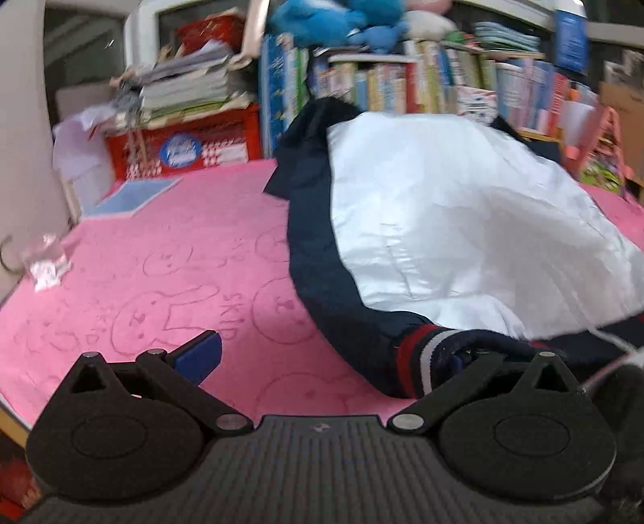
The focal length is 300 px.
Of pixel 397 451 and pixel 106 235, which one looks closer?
pixel 397 451

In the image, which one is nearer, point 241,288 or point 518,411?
point 518,411

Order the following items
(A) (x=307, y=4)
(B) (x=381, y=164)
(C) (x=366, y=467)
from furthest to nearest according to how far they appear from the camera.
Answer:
1. (A) (x=307, y=4)
2. (B) (x=381, y=164)
3. (C) (x=366, y=467)

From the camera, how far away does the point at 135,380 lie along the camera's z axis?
0.255ft

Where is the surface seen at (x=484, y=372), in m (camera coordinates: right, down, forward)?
(0.049, 0.033, 0.076)

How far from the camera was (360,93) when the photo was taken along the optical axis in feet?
1.954

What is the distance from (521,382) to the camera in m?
0.064

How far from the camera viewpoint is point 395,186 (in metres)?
0.300

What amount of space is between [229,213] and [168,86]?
0.345 m

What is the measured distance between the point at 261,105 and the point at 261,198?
260 millimetres

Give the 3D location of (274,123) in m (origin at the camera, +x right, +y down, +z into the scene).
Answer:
(-0.097, -0.280, 0.567)

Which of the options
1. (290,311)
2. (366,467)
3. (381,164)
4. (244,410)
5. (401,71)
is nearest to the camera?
(366,467)

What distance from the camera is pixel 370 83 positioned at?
0.580m

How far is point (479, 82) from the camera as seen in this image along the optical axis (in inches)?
23.35

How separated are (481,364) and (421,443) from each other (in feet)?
0.141

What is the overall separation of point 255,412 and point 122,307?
0.166 metres

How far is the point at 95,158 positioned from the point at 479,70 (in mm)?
932

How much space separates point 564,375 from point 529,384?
17 mm

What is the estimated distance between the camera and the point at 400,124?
0.312 meters

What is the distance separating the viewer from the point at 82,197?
44.4 cm

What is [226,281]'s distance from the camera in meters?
0.253

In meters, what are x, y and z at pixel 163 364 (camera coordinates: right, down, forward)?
(-0.050, 0.033, 0.082)

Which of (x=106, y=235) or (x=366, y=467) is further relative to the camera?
(x=106, y=235)
